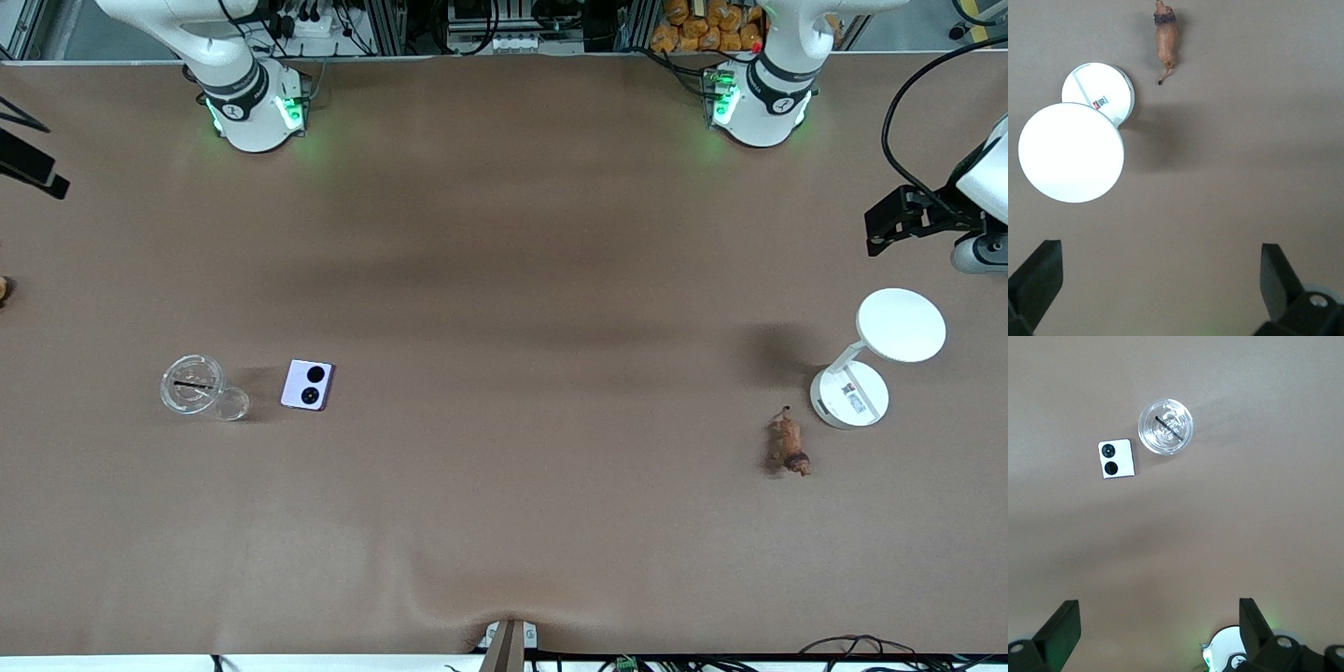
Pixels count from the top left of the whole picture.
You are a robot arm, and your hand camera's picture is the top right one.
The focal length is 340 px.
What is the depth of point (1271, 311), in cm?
13.4
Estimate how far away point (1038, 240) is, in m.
0.656
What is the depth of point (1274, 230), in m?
0.630
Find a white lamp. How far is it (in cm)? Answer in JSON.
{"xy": [1098, 94], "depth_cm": 56.8}
